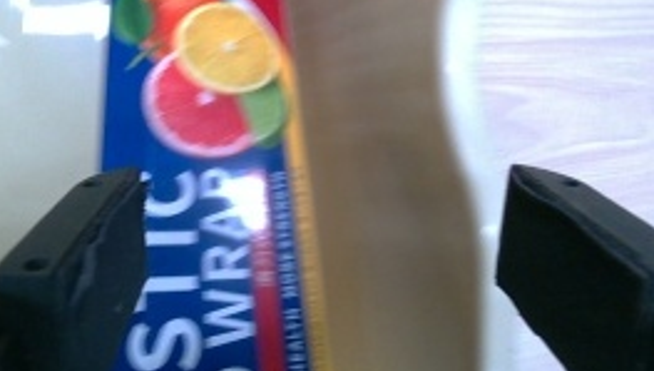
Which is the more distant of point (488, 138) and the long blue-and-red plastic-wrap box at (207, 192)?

Point (488, 138)

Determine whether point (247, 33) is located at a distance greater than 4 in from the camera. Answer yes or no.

Yes

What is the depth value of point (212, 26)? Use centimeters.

~15.3 cm

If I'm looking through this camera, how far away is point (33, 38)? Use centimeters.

~21.7 cm

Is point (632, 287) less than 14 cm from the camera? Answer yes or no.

Yes

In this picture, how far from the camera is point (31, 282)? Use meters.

~0.063 m

